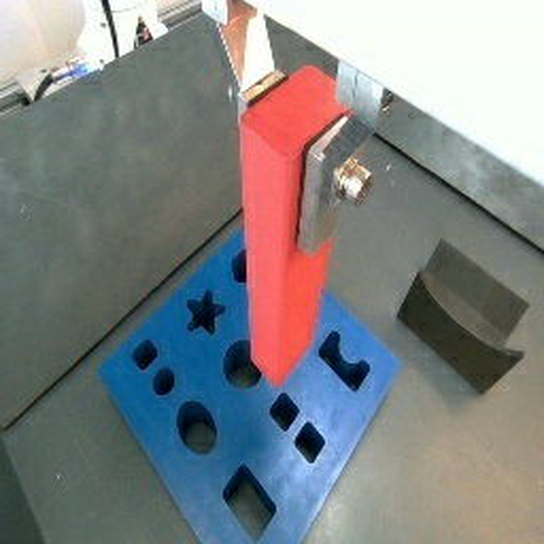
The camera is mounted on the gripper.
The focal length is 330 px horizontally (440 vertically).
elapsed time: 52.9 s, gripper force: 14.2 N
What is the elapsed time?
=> 52.9 s
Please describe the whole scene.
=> Metal gripper fingers hold a tall red block upright over a blue board that has holes of various shapes. A dark block with a curved cutout sits to the right on a grey surface. A dark panel stands on the left, with some white equipment and cables behind it.
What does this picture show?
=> A gripper holds a long red block above a blue board with shaped holes, with a dark block that has a curved cutout nearby.
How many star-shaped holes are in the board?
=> There is one star-shaped hole.
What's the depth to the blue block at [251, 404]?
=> 13.2 inches
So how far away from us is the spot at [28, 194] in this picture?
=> 14.1 inches
